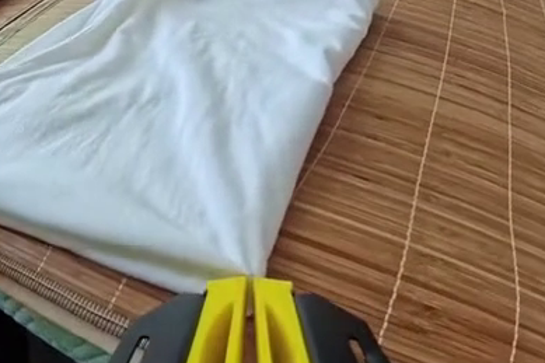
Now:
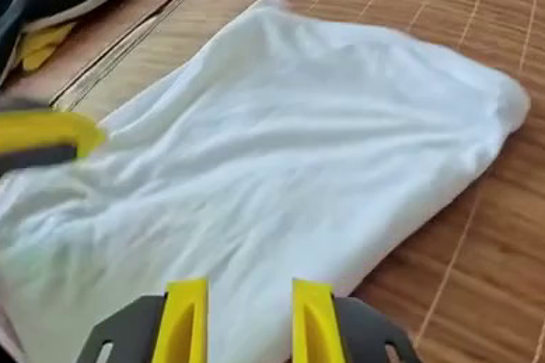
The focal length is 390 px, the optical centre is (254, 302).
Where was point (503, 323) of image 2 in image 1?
[387, 159]
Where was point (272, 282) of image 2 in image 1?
[183, 129]
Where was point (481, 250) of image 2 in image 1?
[361, 117]
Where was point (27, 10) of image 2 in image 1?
out of view
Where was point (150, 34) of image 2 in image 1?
out of view
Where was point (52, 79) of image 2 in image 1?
out of view
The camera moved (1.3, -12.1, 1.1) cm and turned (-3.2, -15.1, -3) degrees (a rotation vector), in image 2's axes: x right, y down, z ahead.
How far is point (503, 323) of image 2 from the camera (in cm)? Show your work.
Match in image 1: (387, 159)
Lens distortion: too large to triangulate
Depth by eye: about 20.8 cm
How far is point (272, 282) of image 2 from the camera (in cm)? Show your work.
Match in image 1: (183, 129)
Lens distortion: too large to triangulate
Depth by eye: about 23.7 cm
